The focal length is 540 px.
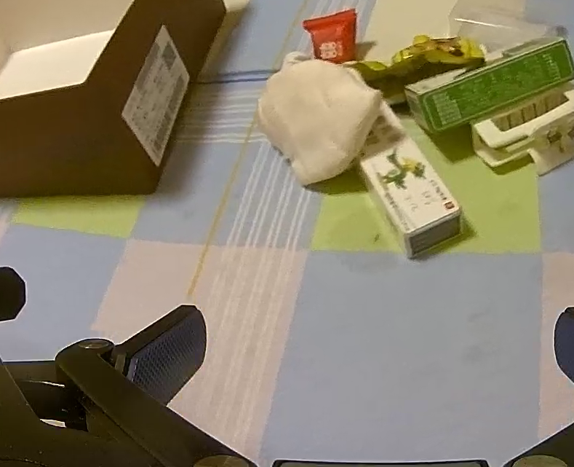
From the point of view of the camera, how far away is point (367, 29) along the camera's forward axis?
47.0 centimetres

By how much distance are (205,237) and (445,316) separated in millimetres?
177

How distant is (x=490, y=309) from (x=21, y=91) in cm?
56.3

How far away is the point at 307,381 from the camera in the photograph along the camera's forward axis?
304 mm

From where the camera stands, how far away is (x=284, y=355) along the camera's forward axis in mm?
317

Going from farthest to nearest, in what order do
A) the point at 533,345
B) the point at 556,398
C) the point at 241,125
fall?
the point at 241,125 > the point at 533,345 > the point at 556,398

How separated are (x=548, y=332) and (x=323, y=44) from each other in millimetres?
291

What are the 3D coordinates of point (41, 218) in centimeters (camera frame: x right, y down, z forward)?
(-21.8, -0.8, 44.7)

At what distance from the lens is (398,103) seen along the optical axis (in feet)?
1.330

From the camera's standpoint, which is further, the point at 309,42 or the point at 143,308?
the point at 309,42

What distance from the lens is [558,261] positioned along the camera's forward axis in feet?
0.977

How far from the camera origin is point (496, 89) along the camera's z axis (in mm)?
332

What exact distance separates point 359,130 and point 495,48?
15.8 cm

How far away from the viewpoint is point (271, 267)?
14.01 inches

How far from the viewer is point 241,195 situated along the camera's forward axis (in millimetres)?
400

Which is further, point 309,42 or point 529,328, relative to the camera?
point 309,42

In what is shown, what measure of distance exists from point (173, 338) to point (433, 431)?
199 mm

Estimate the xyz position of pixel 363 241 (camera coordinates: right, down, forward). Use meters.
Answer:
(0.049, 0.005, 0.348)

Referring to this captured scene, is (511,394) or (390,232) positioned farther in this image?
(390,232)

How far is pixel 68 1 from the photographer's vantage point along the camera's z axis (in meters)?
0.563

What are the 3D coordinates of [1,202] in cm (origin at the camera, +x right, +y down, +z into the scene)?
(-28.0, -2.3, 47.9)

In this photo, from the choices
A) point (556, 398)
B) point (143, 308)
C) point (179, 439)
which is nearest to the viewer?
point (179, 439)

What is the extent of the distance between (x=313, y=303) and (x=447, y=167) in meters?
0.133
